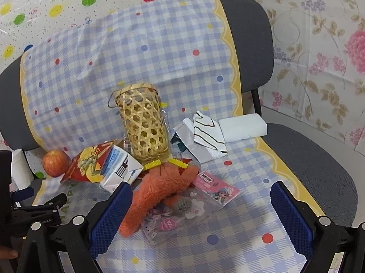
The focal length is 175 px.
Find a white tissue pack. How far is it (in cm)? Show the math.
Location: (242, 127)
Edge pixels: (221, 131), (265, 123)
Size in the image = sqrt((265 - 221)**2 + (131 - 123)**2) = 45 px
Real size ~ 10.3 cm
Depth = focal length * real size / size in the image = 175 * 10.3 / 45 = 40.1 cm
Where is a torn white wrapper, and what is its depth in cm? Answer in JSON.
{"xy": [201, 137], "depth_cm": 35.1}
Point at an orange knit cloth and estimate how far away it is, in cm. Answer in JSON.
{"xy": [162, 187], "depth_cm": 22.7}
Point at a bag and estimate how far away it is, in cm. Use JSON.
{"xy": [86, 165], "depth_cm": 27.0}
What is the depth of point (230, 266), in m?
0.164
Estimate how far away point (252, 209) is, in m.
0.232
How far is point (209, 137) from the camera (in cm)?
36.2
